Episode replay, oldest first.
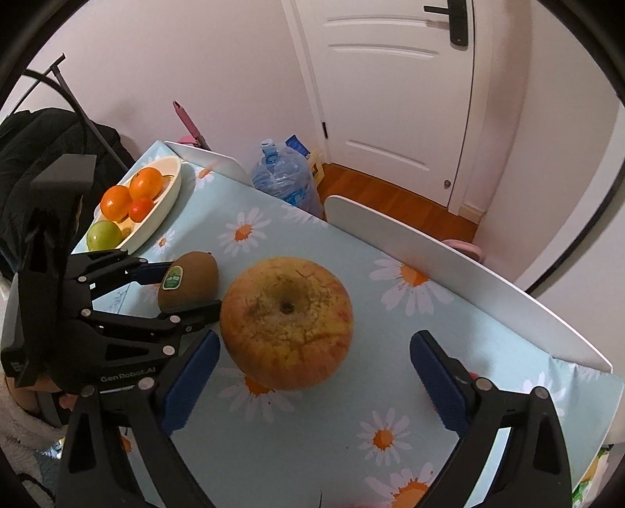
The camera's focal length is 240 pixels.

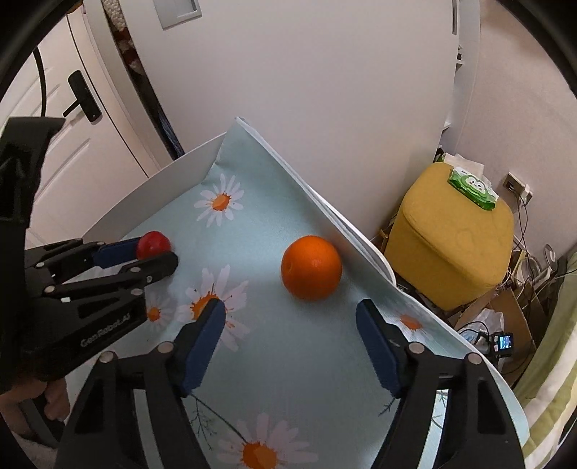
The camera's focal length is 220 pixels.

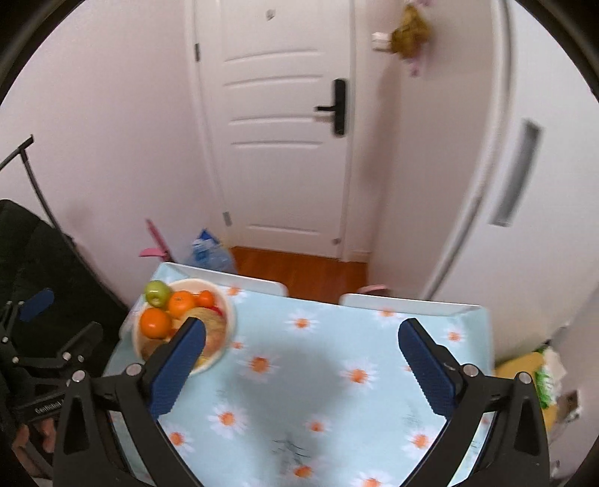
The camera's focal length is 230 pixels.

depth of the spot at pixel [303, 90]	33.4 in
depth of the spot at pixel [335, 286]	54.1 in
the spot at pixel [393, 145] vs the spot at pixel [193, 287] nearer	the spot at pixel [193, 287]
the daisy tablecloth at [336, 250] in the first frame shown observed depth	7.2 in
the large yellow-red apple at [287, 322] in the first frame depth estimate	4.0 in
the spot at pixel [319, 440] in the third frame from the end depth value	4.7 in
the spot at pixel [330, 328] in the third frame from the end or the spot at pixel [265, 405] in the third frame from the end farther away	the spot at pixel [265, 405] in the third frame from the end
